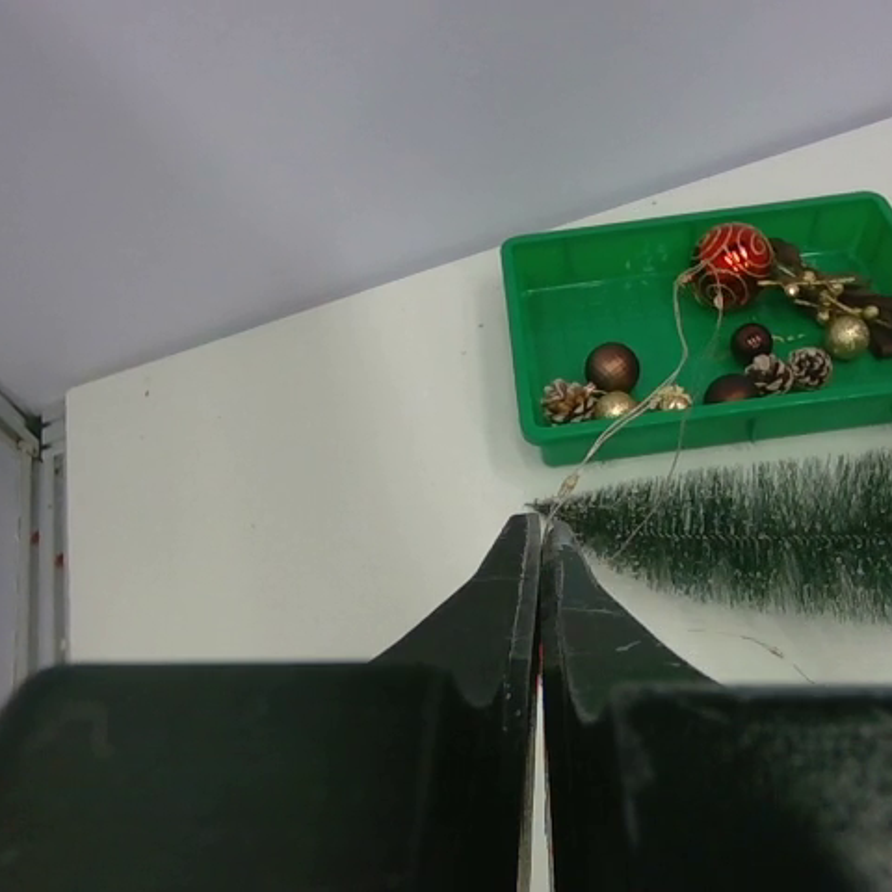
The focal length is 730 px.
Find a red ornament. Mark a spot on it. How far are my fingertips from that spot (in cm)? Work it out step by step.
Where the fingertips would meet: at (538, 541), depth ≈ 14.9 cm
Red ornament: at (733, 255), depth ≈ 65.3 cm
Ahead = object depth − fingertip depth = 65.3 − 14.9 = 50.4 cm
Right of the fingertips ≈ 17.9 cm
Down from the fingertips ≈ -19.2 cm
Distance = √(ahead² + right² + down²) = √(50.4² + 17.9² + (-19.2)²) = 56.8 cm
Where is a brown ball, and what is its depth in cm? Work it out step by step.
Location: (612, 363)
Opposite edges: (586, 367), (640, 367)
Span in pixels = 640 − 586 = 54 px
Actual span ≈ 4.6 cm
Distance = focal length × actual span ÷ span in pixels = 730 × 4.6 ÷ 54 = 62.2 cm
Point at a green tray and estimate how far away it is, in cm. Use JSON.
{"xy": [588, 287], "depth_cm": 73.4}
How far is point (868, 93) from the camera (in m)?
0.839
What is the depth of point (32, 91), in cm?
53.1
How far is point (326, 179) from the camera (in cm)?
66.6
